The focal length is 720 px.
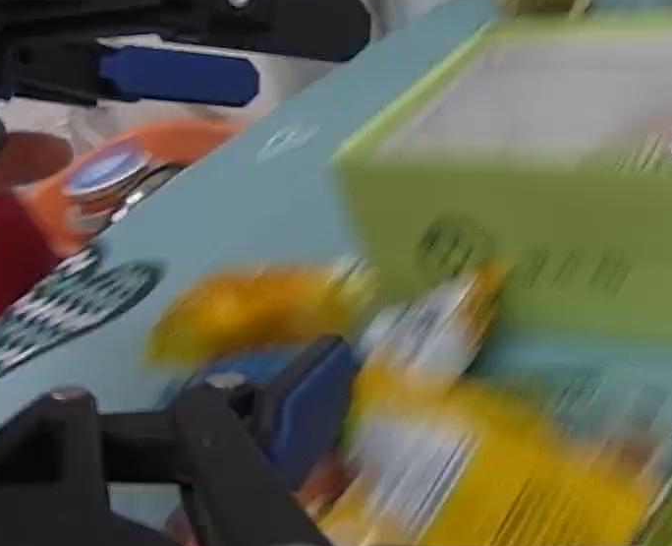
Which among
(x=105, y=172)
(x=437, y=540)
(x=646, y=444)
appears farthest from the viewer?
(x=105, y=172)

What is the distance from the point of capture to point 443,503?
0.187 meters

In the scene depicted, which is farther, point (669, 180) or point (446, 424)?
point (669, 180)

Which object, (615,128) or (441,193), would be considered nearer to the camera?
(441,193)

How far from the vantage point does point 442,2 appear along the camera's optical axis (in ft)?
2.986

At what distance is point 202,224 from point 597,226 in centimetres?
33.2

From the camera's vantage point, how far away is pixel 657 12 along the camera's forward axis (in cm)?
61.1

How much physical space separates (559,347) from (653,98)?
16.5 centimetres

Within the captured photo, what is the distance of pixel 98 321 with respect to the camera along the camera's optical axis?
18.20 inches

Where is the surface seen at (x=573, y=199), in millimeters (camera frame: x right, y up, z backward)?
(87, 27, -259)

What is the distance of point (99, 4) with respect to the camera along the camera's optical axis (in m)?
0.127

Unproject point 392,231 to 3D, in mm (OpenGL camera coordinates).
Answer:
(25, 18, -327)

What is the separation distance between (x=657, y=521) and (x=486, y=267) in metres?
0.142

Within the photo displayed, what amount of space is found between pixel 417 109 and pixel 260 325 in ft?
0.438

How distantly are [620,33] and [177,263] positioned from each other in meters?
0.320

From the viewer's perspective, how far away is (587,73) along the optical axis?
38.9 cm

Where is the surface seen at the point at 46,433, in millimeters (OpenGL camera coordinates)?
(-38, -21, -89)

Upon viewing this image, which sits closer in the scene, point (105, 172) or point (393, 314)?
point (393, 314)

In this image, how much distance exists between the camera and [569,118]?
41.2 cm

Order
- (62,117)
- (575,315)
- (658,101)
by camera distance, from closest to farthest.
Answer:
(575,315) → (658,101) → (62,117)

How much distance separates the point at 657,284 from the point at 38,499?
24.5 centimetres

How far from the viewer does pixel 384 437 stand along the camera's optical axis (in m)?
0.200

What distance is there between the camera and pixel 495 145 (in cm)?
43.3
